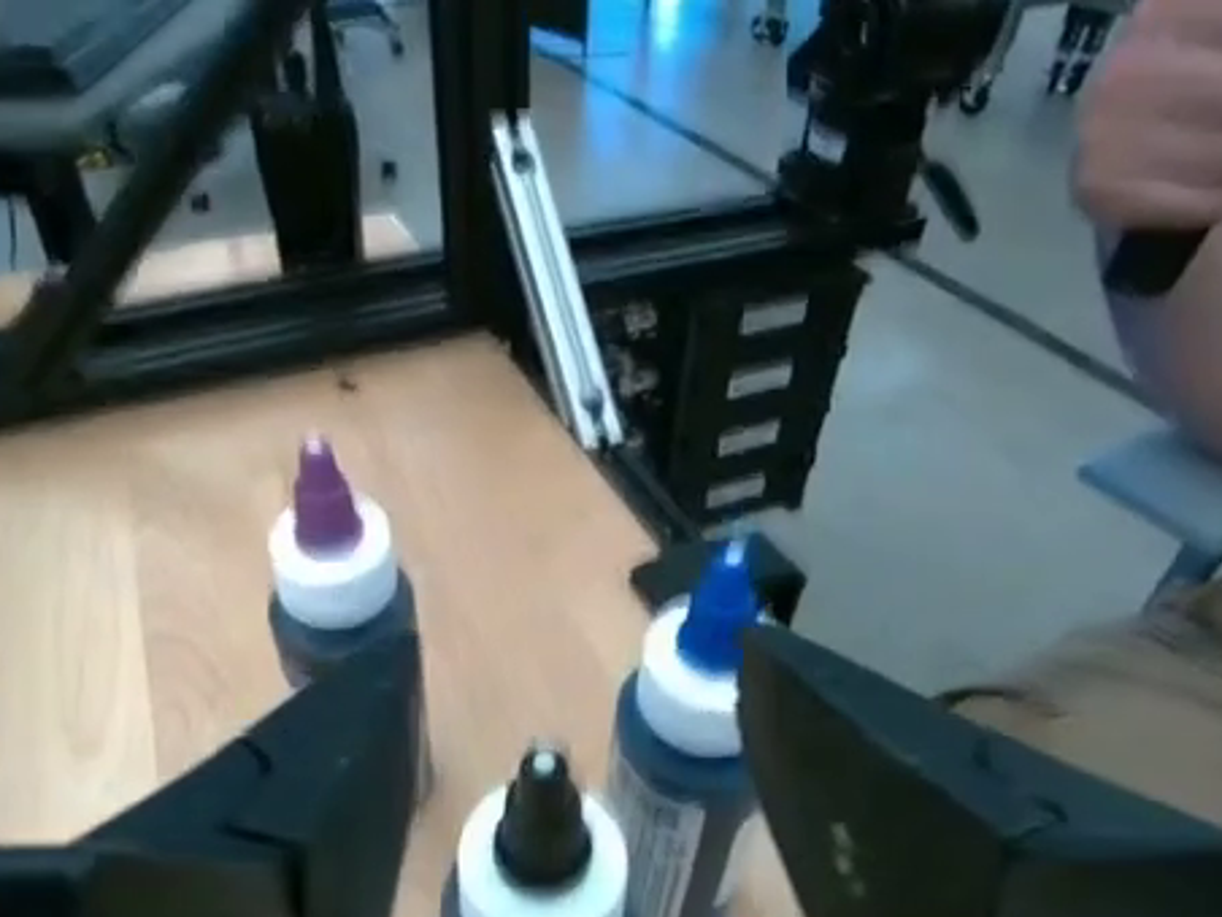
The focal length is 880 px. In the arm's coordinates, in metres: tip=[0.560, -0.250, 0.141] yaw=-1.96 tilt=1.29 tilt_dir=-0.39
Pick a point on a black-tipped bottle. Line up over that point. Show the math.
Black-tipped bottle: pixel (536, 845)
Going straight down, the gripper lands at: (565, 764)
Gap right in the image ≈ -0.004 m
Gap up in the image ≈ -0.005 m
Image right, in the arm's axes = (cos(yaw), sin(yaw)) = (cos(-1.96), sin(-1.96)) = (-0.379, -0.925)
Image up, in the arm's axes = (-sin(yaw), cos(yaw)) = (0.925, -0.379)
Move = gap right × image right + gap up × image up = -0.004 × (-0.379, -0.925) + (-0.005) × (0.925, -0.379) = (-0.003, 0.006) m
Goal = tip + move = (0.560, -0.250) + (-0.003, 0.006) = (0.557, -0.244) m
Length of the move = √((-0.003)² + 0.006²) = 0.007 m
Lined up before the move (within 0.02 m)? 0.007 < 0.02, so yes
